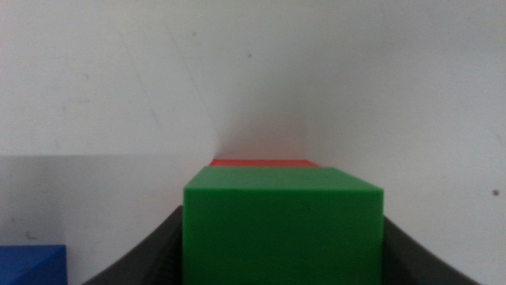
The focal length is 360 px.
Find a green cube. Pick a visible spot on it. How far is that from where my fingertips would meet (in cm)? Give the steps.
Where the fingertips would meet: pixel (273, 237), depth: about 11.9 cm
Green cube: pixel (283, 222), depth: about 9.3 cm
Forward = object depth - fingertip depth = 9.3 - 11.9 = -2.6 cm
Right of the fingertips: about 0.1 cm
Down from the fingertips: about -1.0 cm
Straight-line distance = sqrt(forward^2 + right^2 + down^2) = sqrt((-2.6)^2 + 0.1^2 + (-1.0)^2) = 2.8 cm
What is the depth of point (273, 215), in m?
0.093
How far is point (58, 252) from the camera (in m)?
0.176
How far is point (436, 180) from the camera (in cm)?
18.8
